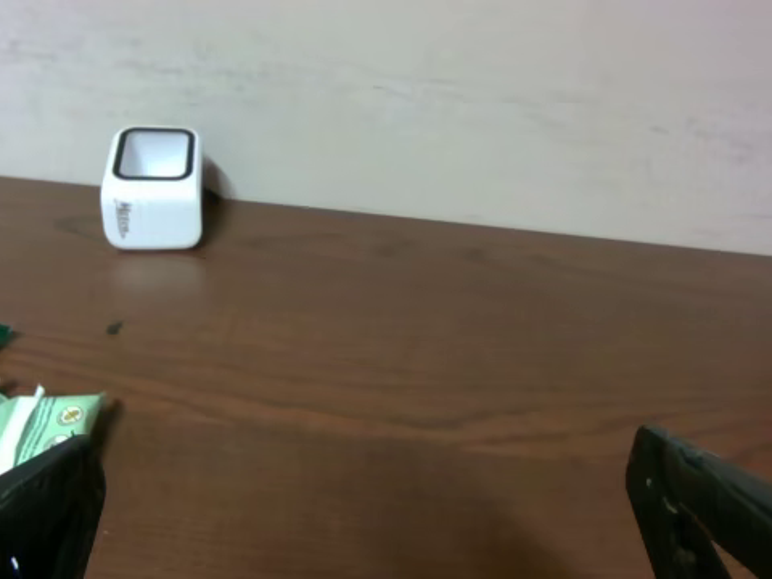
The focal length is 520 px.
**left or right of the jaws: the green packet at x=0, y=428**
left

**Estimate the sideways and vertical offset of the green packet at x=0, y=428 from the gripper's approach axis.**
left 18.5 cm, down 10.7 cm

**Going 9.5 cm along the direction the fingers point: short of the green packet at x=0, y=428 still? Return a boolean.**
true

